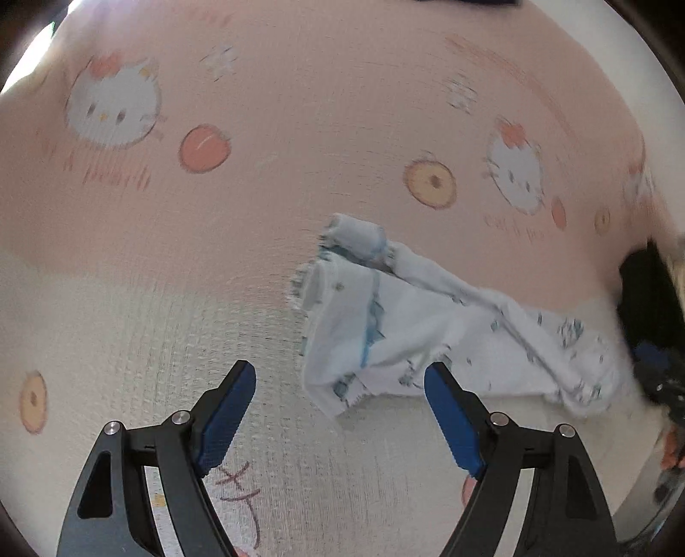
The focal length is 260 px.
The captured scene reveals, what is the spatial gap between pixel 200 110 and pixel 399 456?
397 mm

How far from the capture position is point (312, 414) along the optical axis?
16.3 cm

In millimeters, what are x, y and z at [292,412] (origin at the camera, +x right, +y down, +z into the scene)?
(-31, 80, 161)

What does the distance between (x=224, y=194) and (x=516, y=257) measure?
0.35m

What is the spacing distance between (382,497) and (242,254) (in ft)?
0.72

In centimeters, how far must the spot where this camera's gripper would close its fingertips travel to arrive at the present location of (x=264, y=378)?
6.7

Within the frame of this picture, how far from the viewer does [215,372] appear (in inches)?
6.36

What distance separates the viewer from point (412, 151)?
26.7 cm

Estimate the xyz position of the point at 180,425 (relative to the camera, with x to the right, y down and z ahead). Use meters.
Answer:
(-0.048, 0.041, 0.062)

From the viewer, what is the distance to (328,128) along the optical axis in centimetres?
25.3

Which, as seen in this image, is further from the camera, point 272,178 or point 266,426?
point 272,178

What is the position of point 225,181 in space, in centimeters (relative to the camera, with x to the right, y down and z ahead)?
(-12.1, -11.7, 24.6)

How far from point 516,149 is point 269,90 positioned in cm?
35.9

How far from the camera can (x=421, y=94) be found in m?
0.24

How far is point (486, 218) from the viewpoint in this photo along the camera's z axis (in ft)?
0.95

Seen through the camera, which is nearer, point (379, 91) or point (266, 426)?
point (266, 426)

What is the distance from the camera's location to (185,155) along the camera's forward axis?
240 mm

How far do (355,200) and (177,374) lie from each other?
22.3 centimetres

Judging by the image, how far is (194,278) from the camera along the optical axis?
198 millimetres

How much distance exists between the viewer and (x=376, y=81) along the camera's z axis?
0.23 metres

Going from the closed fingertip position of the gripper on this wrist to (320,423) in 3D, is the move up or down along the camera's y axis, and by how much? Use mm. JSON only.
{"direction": "down", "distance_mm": 53}

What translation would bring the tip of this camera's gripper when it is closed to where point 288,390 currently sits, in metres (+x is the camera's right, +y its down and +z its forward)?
(-0.034, 0.033, 0.037)

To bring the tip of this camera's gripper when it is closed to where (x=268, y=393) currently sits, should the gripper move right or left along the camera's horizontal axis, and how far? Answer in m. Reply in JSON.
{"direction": "left", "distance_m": 0.047}

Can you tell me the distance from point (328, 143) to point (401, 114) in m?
0.10

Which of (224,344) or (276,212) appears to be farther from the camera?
(276,212)
